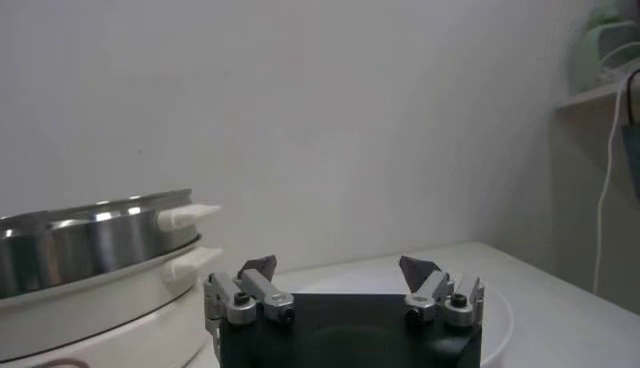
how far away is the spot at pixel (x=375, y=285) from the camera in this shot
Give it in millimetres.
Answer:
583mm
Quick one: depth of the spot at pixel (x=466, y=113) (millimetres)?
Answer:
739mm
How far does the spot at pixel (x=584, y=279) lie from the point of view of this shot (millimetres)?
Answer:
769mm
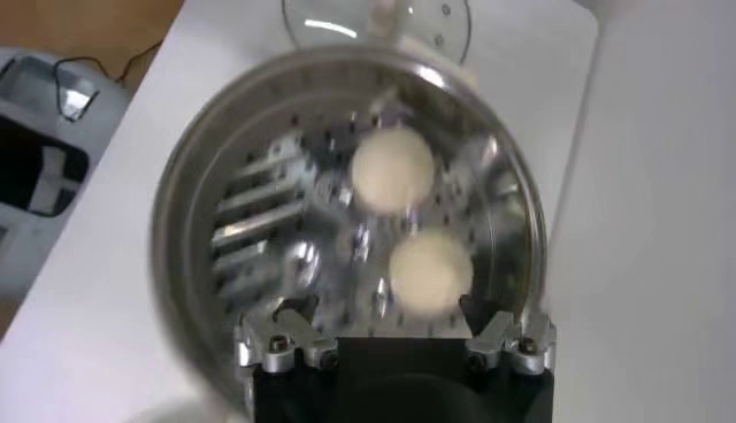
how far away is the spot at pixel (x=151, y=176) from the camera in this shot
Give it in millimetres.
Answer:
452mm
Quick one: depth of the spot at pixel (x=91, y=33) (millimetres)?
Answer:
1142mm
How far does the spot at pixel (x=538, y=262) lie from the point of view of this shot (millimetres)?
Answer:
307mm
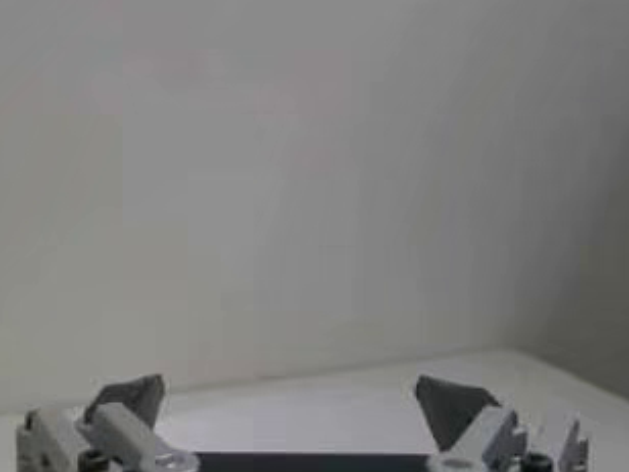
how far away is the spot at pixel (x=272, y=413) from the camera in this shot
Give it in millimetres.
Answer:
630mm
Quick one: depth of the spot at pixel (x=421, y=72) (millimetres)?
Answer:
761mm
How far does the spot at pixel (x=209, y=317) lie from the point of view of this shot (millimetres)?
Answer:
734mm
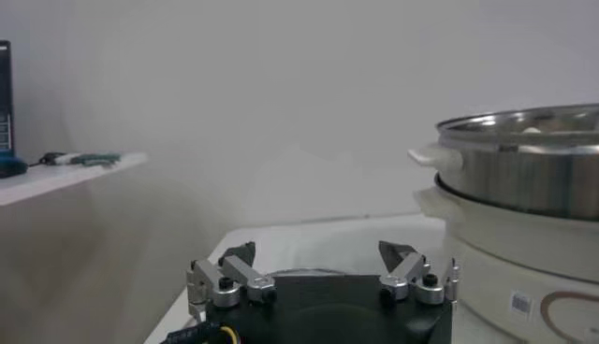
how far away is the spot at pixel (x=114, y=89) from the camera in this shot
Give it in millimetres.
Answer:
682mm
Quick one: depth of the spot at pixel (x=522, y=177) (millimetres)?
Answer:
272mm
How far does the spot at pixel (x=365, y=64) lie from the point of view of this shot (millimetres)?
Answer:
637mm
